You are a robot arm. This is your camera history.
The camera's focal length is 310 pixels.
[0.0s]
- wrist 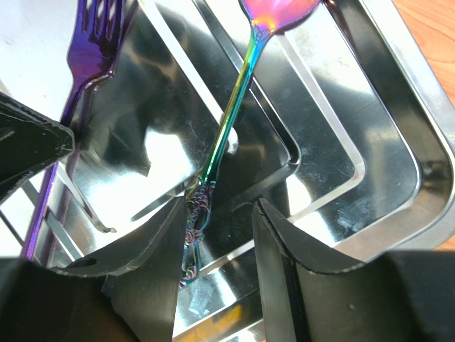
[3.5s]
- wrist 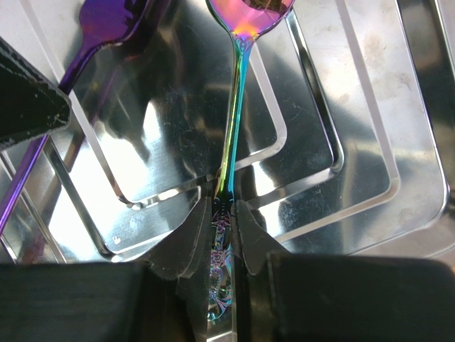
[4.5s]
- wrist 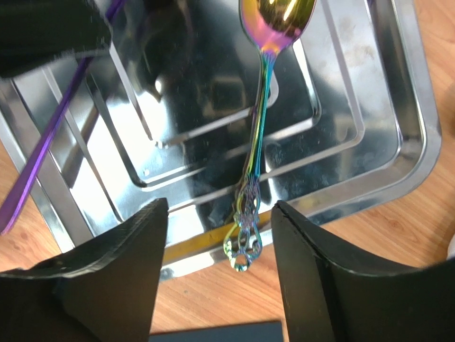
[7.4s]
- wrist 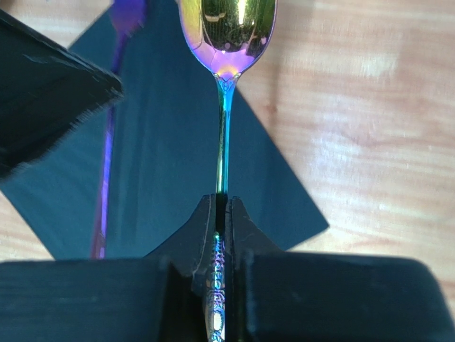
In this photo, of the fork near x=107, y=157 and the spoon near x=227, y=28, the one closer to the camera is the spoon.
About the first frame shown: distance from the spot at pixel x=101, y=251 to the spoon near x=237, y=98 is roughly 9.3 centimetres
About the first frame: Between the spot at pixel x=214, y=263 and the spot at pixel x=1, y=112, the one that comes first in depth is the spot at pixel x=1, y=112.
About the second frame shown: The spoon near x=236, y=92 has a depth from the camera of 13.8 centimetres.
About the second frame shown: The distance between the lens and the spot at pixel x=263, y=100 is 14.4 centimetres.
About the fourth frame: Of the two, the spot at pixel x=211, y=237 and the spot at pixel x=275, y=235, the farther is the spot at pixel x=275, y=235.
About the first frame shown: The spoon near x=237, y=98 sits 14.8 centimetres from the camera.
